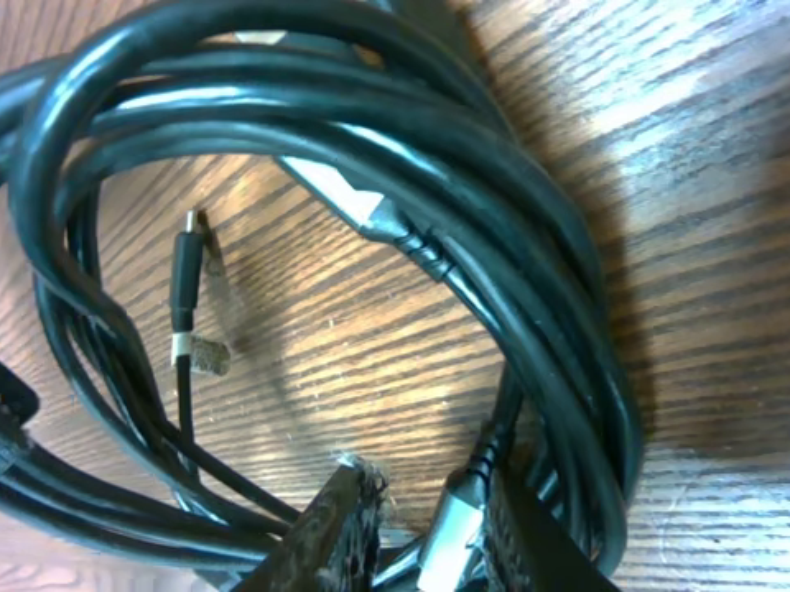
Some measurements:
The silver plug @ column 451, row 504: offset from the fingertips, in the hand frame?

right by 0.3 centimeters; down by 0.8 centimeters; forward by 0.4 centimeters

